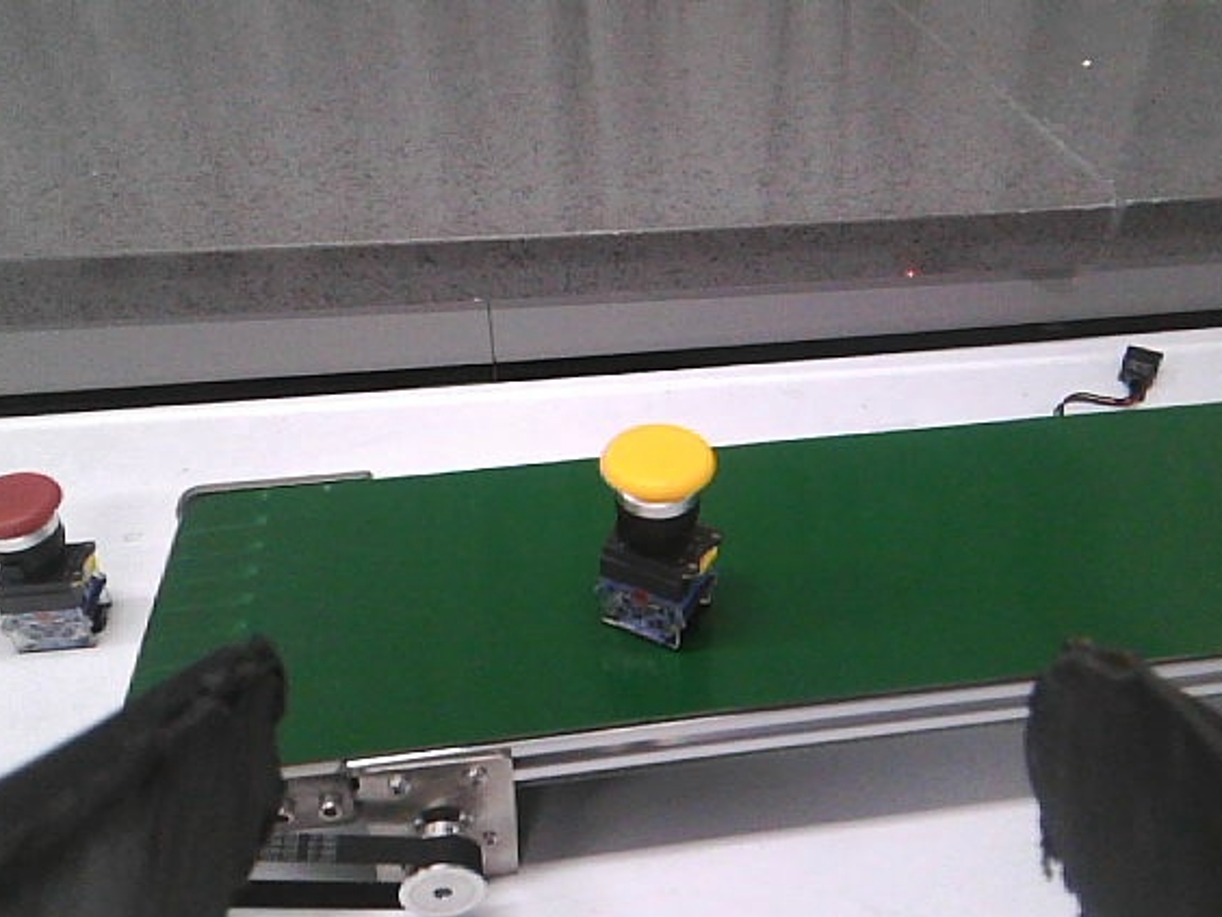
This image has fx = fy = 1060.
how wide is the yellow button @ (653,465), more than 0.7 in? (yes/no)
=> yes
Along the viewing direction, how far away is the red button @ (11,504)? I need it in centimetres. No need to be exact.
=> 43 cm
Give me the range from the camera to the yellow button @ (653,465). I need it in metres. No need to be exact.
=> 0.35 m
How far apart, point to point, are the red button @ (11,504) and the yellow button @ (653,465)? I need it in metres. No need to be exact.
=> 0.27 m
